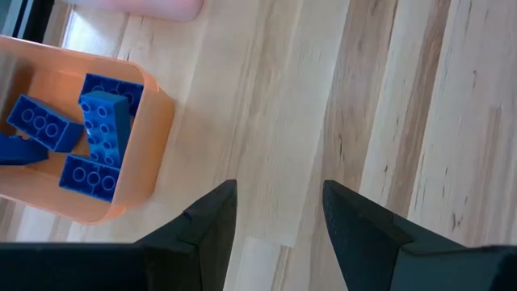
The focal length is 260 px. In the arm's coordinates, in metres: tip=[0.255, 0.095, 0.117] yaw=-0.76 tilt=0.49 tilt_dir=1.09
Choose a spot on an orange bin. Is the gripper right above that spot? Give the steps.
Orange bin: pixel (149, 141)
Where the gripper would land: (294, 185)
Error right in the picture: about -0.121 m
Error up in the picture: about 0.038 m
Picture right, in the arm's axes = (cos(yaw), sin(yaw)) = (cos(-0.76), sin(-0.76)) = (0.725, -0.689)
Picture up, in the arm's axes = (-sin(yaw), cos(yaw)) = (0.689, 0.725)
Move = error right * picture right + error up * picture up = -0.121 * (0.725, -0.689) + 0.038 * (0.689, 0.725) = (-0.062, 0.111) m
Goal = tip + move = (0.255, 0.095) + (-0.062, 0.111) = (0.193, 0.206) m
Distance to move = sqrt((-0.062)^2 + 0.111^2) = 0.127 m
Lined up (within 0.02 m)? 0.127 >= 0.02, so no
